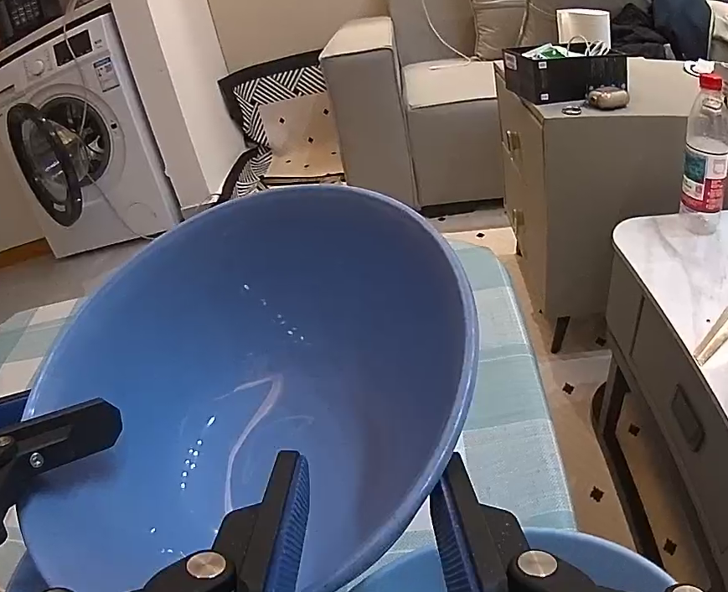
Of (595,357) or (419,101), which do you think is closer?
(595,357)

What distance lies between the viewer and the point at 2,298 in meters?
1.757

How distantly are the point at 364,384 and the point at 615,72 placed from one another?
0.750m

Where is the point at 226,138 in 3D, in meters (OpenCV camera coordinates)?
(-0.536, -0.624, 1.907)

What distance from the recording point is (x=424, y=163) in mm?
1361

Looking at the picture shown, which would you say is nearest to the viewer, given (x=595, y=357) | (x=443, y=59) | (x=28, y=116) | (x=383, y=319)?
(x=383, y=319)

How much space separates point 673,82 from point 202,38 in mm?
1618

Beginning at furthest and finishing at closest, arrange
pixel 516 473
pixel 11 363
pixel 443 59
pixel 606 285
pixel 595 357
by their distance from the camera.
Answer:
1. pixel 443 59
2. pixel 595 357
3. pixel 606 285
4. pixel 11 363
5. pixel 516 473

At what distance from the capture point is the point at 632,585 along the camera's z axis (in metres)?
0.157

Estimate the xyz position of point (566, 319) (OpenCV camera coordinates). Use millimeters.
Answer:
(381, 40, 915)

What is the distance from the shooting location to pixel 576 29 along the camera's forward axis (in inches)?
32.72

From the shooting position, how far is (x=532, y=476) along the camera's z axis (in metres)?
0.293

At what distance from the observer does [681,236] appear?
0.612m

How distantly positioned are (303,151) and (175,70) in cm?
71.3

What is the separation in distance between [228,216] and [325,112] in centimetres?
196.4

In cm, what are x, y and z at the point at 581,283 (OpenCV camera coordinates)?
(37.3, -2.7, 82.7)

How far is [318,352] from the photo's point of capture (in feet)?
0.686

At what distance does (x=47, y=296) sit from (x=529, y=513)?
74.49 inches

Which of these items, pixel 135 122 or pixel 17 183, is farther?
pixel 17 183

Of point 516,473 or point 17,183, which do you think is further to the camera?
point 17,183

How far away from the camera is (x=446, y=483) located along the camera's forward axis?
0.103 m

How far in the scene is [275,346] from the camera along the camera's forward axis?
21.7cm

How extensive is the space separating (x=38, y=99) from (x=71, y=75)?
16.7 cm
